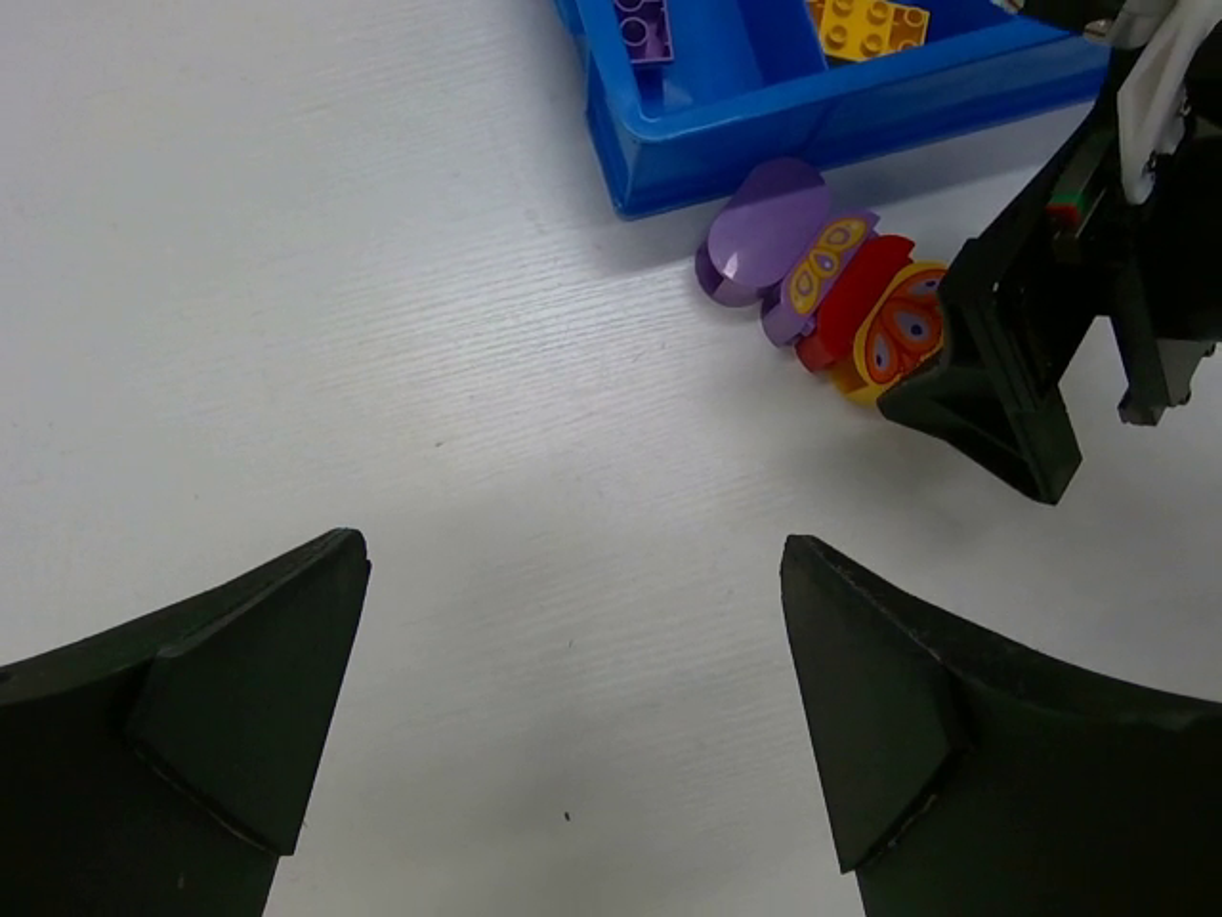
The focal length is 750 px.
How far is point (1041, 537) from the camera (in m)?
0.352
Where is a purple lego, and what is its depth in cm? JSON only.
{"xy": [770, 220], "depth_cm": 32.1}
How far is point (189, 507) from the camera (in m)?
0.331
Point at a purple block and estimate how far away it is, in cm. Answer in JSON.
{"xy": [791, 310], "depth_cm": 32.2}
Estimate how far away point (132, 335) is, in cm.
33.4
